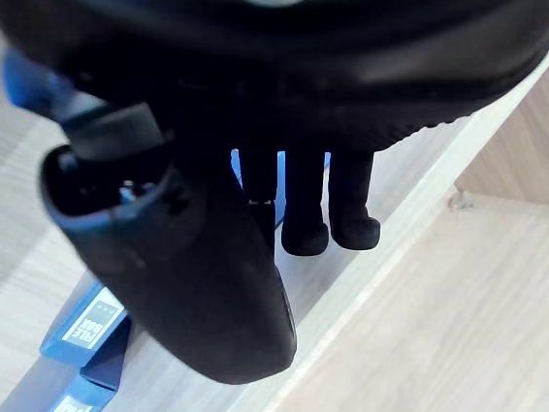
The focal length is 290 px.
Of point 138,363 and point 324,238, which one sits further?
point 138,363

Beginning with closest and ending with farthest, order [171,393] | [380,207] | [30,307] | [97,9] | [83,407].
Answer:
1. [97,9]
2. [380,207]
3. [171,393]
4. [83,407]
5. [30,307]

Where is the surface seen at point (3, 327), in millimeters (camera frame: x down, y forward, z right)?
(178, 432, -398)

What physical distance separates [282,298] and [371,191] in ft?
0.326

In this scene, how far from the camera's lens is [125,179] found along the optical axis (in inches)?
2.08

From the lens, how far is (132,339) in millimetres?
284

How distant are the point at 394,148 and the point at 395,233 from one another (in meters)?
0.050

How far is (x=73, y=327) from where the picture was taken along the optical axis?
0.774ft

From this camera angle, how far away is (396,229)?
0.153 metres

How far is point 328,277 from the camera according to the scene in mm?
148

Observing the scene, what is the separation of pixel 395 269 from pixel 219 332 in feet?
1.734

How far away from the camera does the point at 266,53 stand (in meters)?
0.045

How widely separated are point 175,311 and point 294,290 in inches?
4.05

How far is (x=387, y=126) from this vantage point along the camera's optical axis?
2.48 inches

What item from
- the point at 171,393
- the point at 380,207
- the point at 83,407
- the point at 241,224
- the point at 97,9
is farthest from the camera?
the point at 83,407

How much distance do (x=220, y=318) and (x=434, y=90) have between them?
0.212 ft

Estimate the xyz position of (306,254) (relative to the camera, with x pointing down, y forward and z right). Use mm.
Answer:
(21, 124, 14)

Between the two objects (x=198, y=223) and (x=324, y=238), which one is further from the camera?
(x=324, y=238)

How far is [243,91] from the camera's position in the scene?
0.051 meters

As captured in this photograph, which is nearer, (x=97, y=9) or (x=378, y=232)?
(x=97, y=9)

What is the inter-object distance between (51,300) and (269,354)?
50.3 cm

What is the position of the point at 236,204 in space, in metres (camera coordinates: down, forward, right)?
(0.000, 0.063, -0.008)

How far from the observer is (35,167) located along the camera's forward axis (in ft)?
1.326
